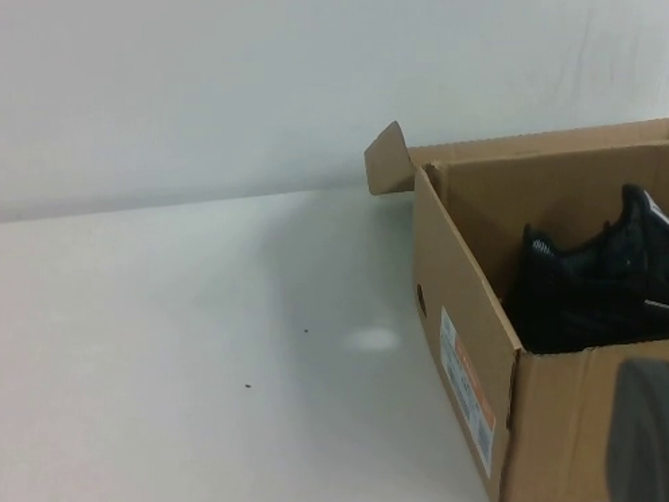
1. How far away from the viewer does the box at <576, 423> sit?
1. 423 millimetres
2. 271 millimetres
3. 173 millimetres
1. 423 millimetres
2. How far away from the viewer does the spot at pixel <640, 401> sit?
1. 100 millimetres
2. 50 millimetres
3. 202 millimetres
1. 100 millimetres
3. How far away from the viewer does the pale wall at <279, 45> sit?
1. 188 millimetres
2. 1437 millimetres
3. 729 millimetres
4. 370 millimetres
3. 729 millimetres
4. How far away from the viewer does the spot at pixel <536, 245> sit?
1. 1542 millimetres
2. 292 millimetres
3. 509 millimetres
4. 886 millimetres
3. 509 millimetres
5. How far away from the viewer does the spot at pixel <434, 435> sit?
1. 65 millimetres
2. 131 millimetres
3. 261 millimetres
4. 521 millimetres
4. 521 millimetres
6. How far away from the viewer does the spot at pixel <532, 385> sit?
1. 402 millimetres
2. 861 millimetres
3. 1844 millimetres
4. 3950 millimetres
1. 402 millimetres
